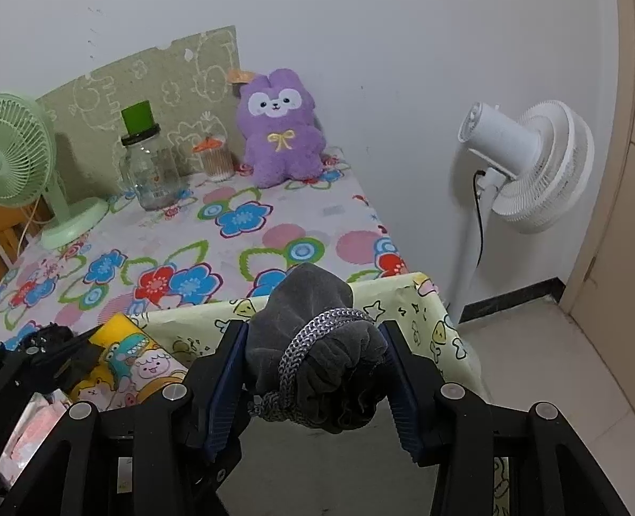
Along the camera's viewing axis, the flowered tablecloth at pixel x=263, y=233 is 41.6 cm out.
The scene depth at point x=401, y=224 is 79.3 cm.
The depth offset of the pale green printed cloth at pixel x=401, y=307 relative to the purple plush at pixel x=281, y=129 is -30.4 cm.
